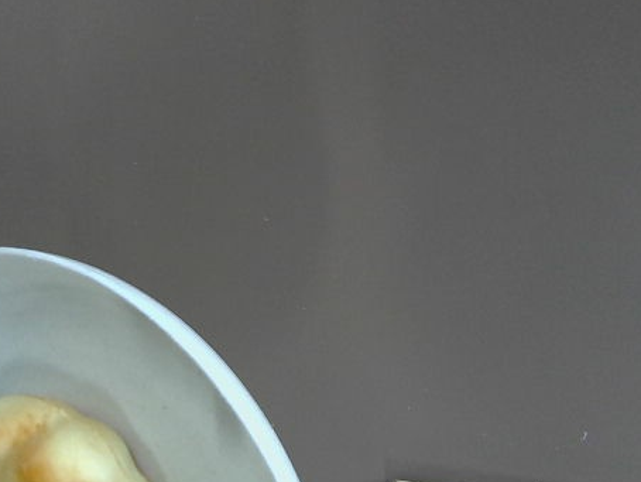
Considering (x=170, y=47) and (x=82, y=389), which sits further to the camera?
(x=170, y=47)

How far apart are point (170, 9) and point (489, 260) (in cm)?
26.8

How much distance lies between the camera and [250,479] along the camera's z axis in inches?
7.22

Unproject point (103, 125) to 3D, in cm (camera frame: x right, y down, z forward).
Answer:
(-15.9, -8.5, 46.7)

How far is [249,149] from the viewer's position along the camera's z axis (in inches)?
16.94

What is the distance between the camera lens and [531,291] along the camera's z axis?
383 mm

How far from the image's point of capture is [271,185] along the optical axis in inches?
16.84

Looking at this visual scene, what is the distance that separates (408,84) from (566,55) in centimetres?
8.7

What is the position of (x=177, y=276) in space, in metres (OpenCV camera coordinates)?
(-0.102, 0.025, 0.459)

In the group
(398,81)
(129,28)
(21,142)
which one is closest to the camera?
(398,81)

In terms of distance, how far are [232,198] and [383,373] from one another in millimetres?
151

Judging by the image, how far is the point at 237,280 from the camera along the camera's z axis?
1.456ft

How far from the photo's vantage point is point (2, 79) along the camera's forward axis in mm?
493

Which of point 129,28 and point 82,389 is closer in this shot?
point 82,389

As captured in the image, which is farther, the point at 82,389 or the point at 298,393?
the point at 298,393

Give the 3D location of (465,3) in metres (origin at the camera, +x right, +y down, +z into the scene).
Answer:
(0.083, -0.136, 0.376)

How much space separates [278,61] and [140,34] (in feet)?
0.357

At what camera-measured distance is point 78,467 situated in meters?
0.202

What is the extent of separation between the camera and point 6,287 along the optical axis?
0.706 feet

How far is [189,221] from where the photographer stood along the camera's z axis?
45.1 centimetres

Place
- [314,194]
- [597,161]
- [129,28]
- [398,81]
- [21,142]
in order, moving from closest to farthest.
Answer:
[597,161], [398,81], [314,194], [129,28], [21,142]

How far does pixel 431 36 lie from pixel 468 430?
23.5 cm

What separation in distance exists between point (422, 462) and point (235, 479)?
0.253 m
